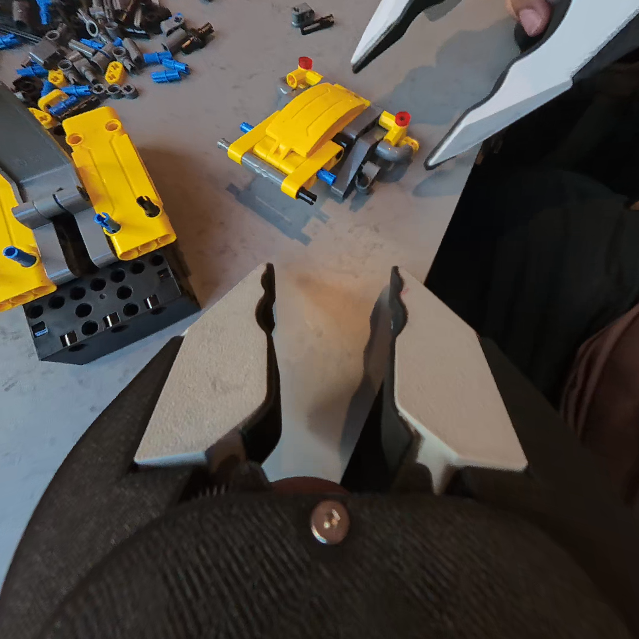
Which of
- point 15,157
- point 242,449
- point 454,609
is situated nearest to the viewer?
point 454,609

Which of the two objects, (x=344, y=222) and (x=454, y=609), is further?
(x=344, y=222)

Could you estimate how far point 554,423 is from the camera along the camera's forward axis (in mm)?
68

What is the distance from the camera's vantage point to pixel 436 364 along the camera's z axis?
8.3cm

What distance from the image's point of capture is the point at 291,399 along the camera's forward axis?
0.494ft

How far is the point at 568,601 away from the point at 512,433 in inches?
1.09

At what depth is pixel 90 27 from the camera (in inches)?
7.28

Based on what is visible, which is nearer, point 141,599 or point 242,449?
point 141,599

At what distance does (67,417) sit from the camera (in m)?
0.147

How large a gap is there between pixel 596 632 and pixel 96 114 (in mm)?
213

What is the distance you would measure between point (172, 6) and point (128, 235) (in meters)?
0.185

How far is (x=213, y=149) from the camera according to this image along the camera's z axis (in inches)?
7.01

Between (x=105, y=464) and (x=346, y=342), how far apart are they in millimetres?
107

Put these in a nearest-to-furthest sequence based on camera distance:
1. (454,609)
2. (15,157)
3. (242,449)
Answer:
(454,609) < (242,449) < (15,157)

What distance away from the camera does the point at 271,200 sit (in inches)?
6.77

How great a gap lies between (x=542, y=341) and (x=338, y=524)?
0.927ft

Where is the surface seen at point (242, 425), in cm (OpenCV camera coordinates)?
(-1.6, 2.2, 7.1)

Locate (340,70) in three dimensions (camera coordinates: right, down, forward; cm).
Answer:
(1.4, -15.9, 19.2)

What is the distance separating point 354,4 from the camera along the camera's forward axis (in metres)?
0.204

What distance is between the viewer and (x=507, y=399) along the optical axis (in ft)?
0.241

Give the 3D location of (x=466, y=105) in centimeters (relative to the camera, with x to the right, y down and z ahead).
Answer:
(9.3, -13.5, 18.9)

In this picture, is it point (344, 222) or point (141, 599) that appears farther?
point (344, 222)
